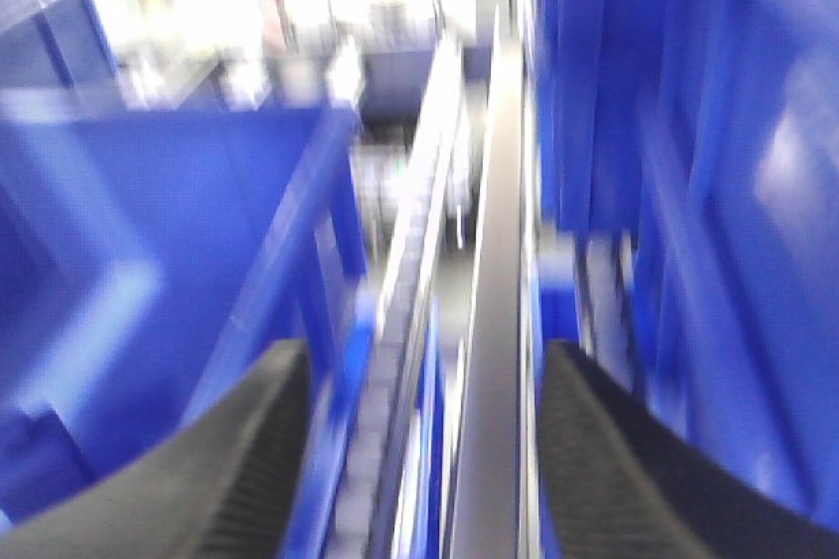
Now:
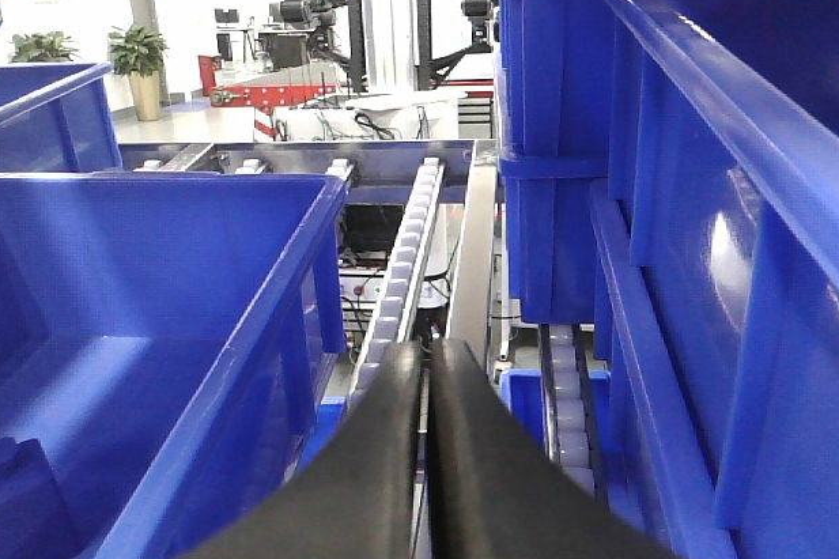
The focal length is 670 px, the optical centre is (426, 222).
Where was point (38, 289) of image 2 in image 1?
[41, 228]
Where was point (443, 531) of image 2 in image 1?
on the gripper
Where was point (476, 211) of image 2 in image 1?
[502, 113]
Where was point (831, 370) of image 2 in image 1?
out of view
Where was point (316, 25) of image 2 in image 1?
out of view
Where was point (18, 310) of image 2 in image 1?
[24, 252]
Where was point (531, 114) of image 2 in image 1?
[566, 12]
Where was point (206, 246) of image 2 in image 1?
[210, 179]
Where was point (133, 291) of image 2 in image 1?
[141, 228]
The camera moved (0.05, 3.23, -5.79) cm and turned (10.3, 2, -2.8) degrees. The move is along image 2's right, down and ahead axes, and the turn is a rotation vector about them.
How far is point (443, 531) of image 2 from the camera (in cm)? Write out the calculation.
Match in image 1: it moves with the camera, so can't triangulate
Depth ≈ 7.7 cm
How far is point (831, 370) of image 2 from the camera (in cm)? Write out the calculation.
Match in image 1: out of view, so can't triangulate
Depth ≈ 17.8 cm
